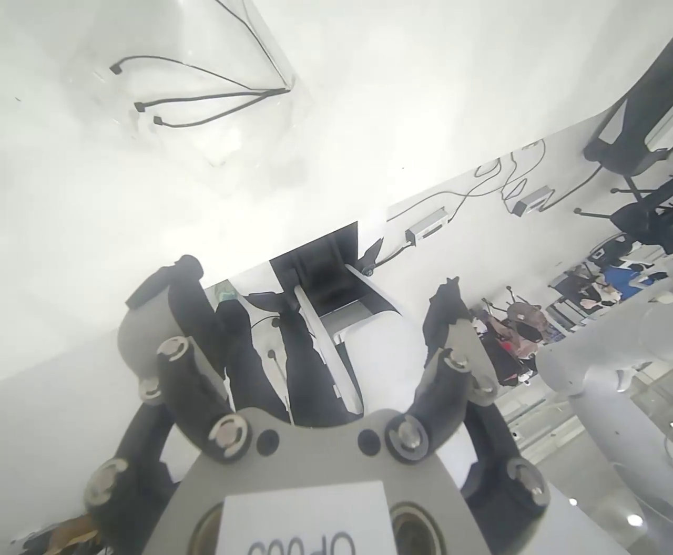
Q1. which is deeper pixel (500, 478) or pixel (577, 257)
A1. Pixel (577, 257).

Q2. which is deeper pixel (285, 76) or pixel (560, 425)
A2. Pixel (560, 425).

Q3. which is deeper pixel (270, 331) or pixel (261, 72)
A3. Pixel (270, 331).

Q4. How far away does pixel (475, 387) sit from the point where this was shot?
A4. About 80 mm.

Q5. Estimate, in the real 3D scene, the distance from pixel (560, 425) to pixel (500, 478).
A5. About 6130 mm.

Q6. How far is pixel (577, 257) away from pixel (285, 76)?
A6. About 5867 mm.

